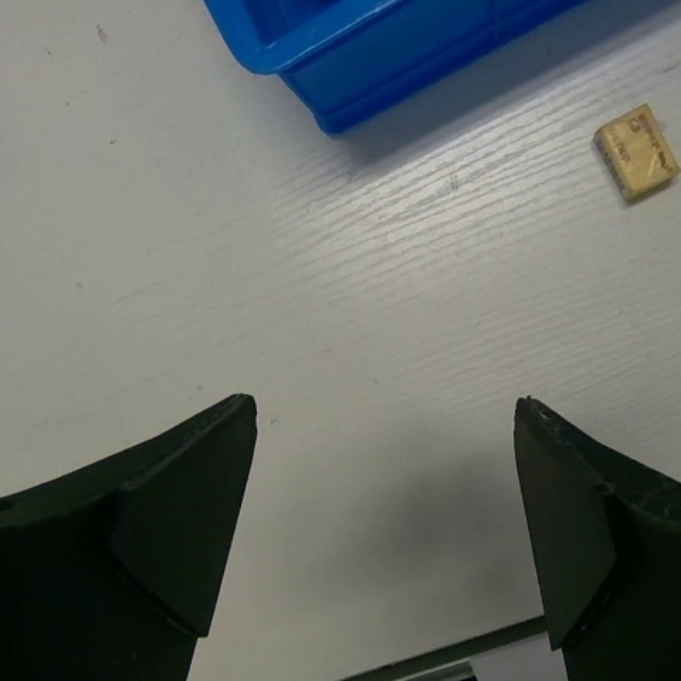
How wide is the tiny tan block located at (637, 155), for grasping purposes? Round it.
2 cm
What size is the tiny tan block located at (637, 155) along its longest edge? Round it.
3 cm
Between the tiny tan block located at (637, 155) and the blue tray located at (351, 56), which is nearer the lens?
The blue tray
